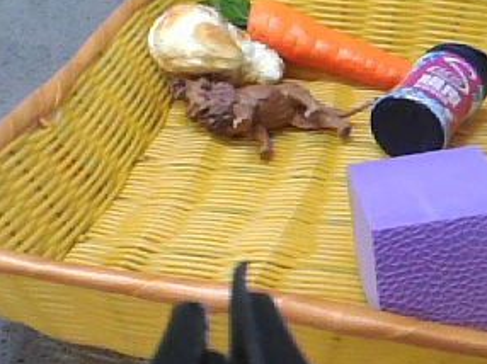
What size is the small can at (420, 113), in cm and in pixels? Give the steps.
True size ≈ 8.7 cm
Endpoints: (385, 149), (482, 51)
Apparent size = √((482 − 385)² + (149 − 51)²) = 138 px
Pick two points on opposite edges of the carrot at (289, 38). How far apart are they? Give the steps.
True size ≈ 3.4 cm
Endpoints: (281, 55), (302, 12)
Apparent size = √((302 − 281)² + (55 − 12)²) = 48 px
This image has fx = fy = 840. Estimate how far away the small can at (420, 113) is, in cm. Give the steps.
Distance = focal length × true size ÷ apparent size = 840 × 8.7 ÷ 138 = 53.0 cm
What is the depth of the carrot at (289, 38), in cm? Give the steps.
Distance = focal length × true size ÷ apparent size = 840 × 3.4 ÷ 48 = 59.5 cm
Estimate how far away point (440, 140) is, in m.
0.483
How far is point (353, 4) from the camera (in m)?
0.613
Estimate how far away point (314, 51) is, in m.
0.585
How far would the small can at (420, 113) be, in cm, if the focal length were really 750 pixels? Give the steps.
Distance = focal length × true size ÷ apparent size = 750 × 8.7 ÷ 138 = 47.3 cm
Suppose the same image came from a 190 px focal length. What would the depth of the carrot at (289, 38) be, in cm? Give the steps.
Distance = focal length × true size ÷ apparent size = 190 × 3.4 ÷ 48 = 13.5 cm
